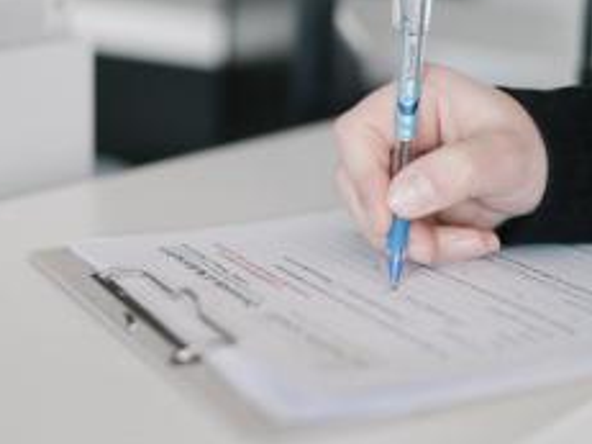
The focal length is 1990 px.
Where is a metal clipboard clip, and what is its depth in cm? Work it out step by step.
Position in the image: (155, 324)
Endpoints: (93, 273), (231, 345)
Size in the image = sqrt((231 - 93)^2 + (345 - 273)^2) = 156 px
True size ≈ 5.6 cm
Depth = focal length * true size / size in the image = 1990 * 5.6 / 156 = 71.4 cm
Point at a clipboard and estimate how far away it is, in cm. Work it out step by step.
Position in the image: (160, 337)
Endpoints: (42, 250), (298, 432)
Size in the image = sqrt((298 - 42)^2 + (432 - 250)^2) = 314 px
True size ≈ 11.2 cm
Depth = focal length * true size / size in the image = 1990 * 11.2 / 314 = 71.0 cm
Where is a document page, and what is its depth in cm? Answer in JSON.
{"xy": [442, 314], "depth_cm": 72.0}
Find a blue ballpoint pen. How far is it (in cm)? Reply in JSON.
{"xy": [411, 50], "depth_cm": 75.7}
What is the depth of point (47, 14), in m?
0.932
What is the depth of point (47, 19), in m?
0.933
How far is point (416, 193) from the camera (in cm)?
75.0
